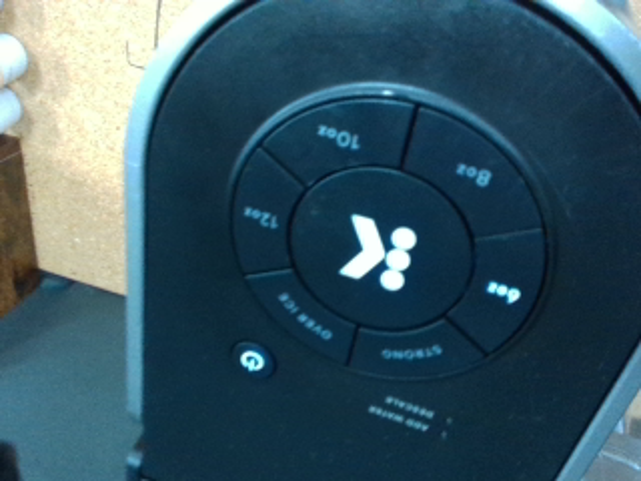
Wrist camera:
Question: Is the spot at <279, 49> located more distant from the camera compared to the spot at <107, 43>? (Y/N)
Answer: N

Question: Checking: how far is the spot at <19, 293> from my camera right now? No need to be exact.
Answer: 23 inches

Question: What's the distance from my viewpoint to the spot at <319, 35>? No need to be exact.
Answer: 4 inches

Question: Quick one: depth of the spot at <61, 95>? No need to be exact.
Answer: 20 inches

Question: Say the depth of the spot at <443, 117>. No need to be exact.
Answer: 4 inches

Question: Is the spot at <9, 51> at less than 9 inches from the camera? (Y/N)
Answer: N

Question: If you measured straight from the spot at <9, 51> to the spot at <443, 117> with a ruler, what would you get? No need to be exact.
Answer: 19 inches

